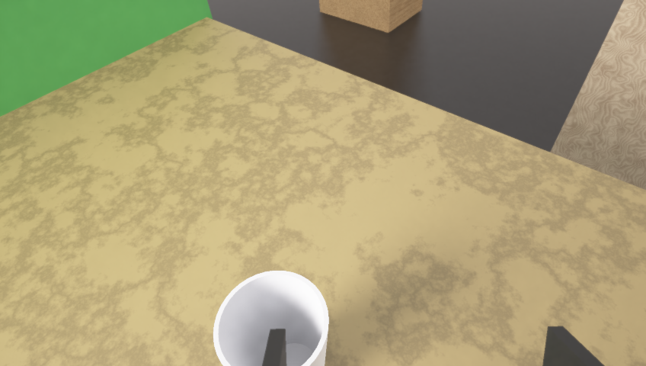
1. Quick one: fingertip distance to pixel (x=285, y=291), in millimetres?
Straight-line range from the fingertips to pixel (x=285, y=291): 166 millimetres.
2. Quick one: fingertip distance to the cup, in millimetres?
Straight-line range from the fingertips to the cup: 187 millimetres.
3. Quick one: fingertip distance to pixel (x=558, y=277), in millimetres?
Straight-line range from the fingertips to pixel (x=558, y=277): 299 millimetres.
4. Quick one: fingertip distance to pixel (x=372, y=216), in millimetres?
Straight-line range from the fingertips to pixel (x=372, y=216): 296 millimetres.
